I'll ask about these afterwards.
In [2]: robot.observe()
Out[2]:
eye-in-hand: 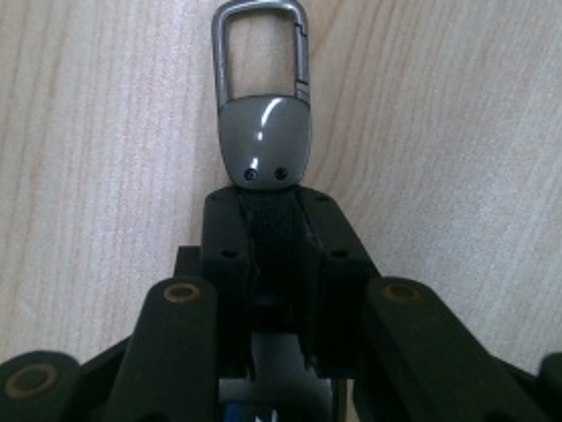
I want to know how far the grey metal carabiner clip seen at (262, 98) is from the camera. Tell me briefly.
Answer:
About 8.3 centimetres.
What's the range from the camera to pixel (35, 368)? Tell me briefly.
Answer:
Pixel (35, 368) sits about 5.7 centimetres away.
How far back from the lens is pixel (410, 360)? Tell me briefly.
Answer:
Maybe 6.1 centimetres.
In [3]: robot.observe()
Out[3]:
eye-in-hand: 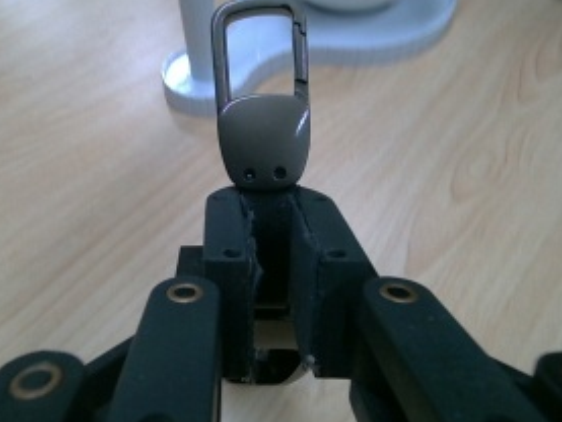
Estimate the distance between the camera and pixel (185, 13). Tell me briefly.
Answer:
Maybe 23.6 centimetres.
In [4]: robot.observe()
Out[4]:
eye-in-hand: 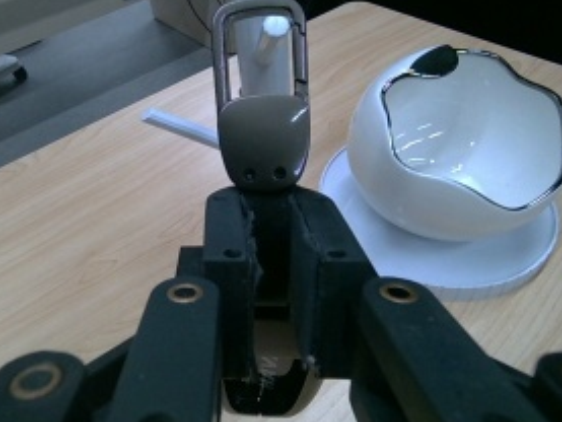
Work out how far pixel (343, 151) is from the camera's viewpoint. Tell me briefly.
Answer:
About 39.2 centimetres.
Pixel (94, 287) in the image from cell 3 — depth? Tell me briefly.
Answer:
20.9 centimetres, roughly.
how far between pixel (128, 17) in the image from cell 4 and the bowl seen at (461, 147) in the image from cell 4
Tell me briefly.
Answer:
My estimate is 213.0 centimetres.
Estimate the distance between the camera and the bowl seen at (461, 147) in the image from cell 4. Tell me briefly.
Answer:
It's roughly 35.2 centimetres from the lens.
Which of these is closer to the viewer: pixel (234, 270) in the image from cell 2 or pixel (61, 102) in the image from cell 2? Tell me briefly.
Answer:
Pixel (234, 270) in the image from cell 2 is nearer.
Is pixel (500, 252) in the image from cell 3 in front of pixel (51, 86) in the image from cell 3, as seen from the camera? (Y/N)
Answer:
Y
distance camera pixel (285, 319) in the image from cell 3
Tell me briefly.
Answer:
11.1 centimetres or so.
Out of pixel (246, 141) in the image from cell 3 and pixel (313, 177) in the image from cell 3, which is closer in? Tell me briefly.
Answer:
Pixel (246, 141) in the image from cell 3 is in front.
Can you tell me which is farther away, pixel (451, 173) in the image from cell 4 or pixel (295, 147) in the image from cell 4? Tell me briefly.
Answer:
pixel (451, 173) in the image from cell 4
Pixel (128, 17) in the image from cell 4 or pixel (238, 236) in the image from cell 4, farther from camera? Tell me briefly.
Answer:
That would be pixel (128, 17) in the image from cell 4.
